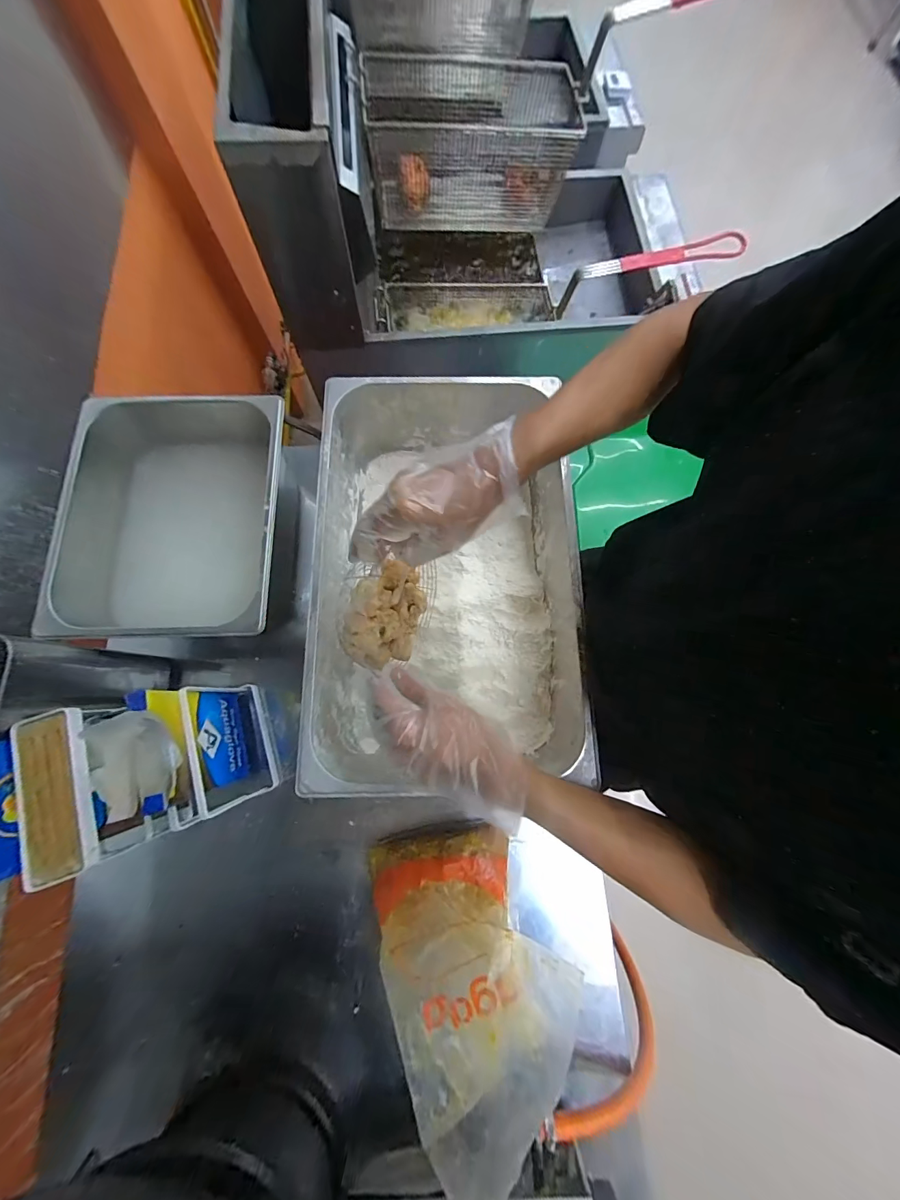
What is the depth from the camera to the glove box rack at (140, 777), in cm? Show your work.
Edges: (0, 816), (273, 735)
Actual size across the view ≈ 34.1 cm
Apparent size = √((273 - 0)² + (816 - 735)²) = 285 px
Focal length ≈ 390 px
Depth = focal length · actual size / apparent size = 390 · 34.1 / 285 = 46.7 cm
